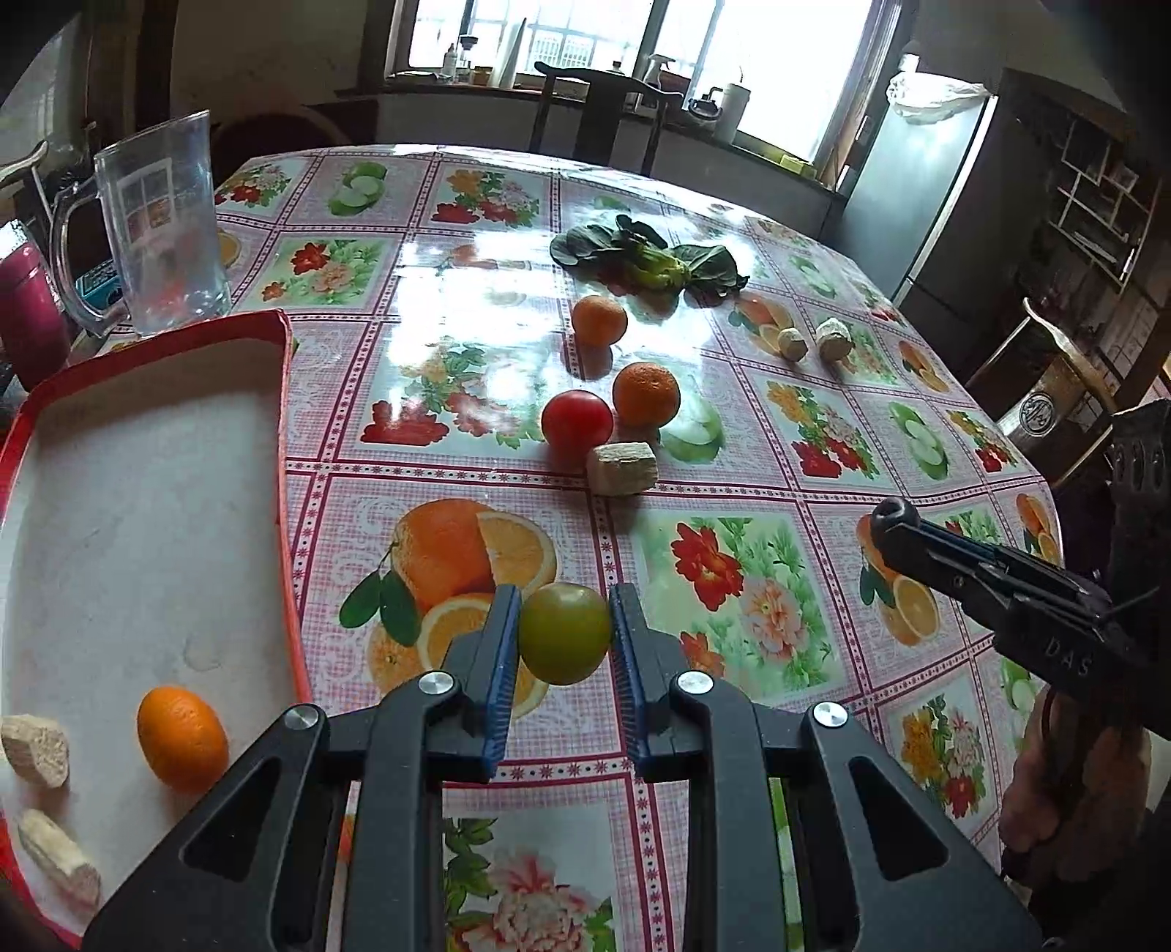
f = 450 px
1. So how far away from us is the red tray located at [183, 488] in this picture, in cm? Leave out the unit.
15.3
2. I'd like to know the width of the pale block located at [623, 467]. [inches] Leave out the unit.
1.2
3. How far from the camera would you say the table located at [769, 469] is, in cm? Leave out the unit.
24.4
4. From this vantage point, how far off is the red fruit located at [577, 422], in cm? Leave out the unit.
19.9
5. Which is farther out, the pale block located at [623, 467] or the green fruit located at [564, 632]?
pale block
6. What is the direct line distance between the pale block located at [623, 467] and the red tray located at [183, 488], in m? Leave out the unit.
0.204
